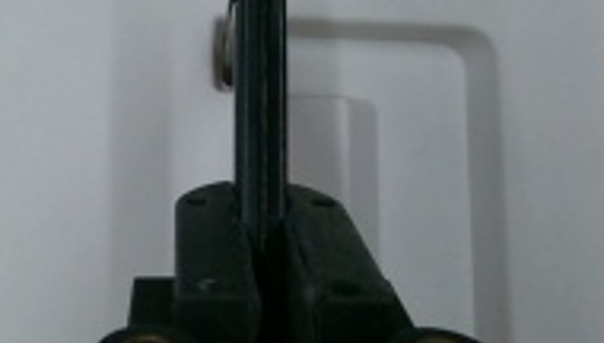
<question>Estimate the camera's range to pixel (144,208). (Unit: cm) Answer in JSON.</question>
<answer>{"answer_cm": 12.3}</answer>
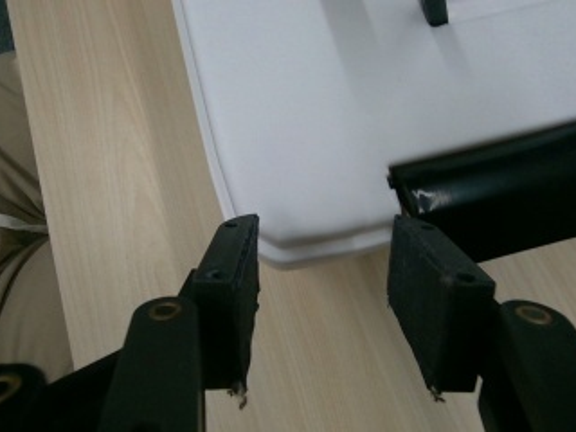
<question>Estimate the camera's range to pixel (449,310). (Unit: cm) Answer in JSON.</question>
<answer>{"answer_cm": 7.1}</answer>
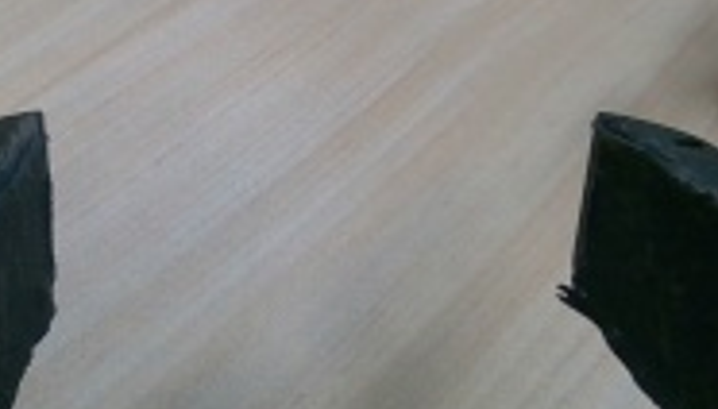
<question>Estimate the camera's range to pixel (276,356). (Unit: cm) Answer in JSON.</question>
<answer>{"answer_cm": 14.2}</answer>
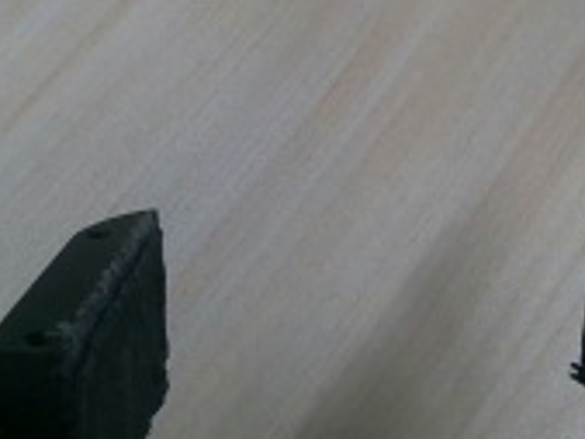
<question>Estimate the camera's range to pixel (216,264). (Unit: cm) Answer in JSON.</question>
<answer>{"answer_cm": 14.1}</answer>
